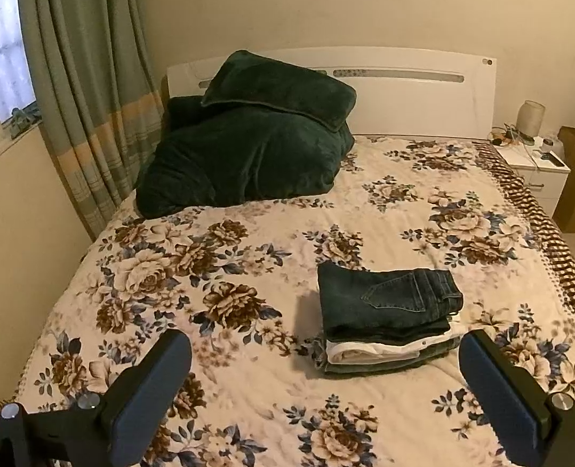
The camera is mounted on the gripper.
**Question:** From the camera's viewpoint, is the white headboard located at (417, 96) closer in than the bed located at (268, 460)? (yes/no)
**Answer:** No

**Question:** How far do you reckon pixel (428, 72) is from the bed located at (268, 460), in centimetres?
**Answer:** Roughly 165.2 cm in a straight line.

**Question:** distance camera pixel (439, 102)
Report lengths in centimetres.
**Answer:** Somewhere near 141.4 cm.

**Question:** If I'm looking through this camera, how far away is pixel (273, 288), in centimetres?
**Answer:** I'd say 86.8 cm.

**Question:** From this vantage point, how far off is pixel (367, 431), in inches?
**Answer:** Roughly 21.5 in.

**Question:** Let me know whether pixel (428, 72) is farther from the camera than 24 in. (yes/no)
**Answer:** Yes

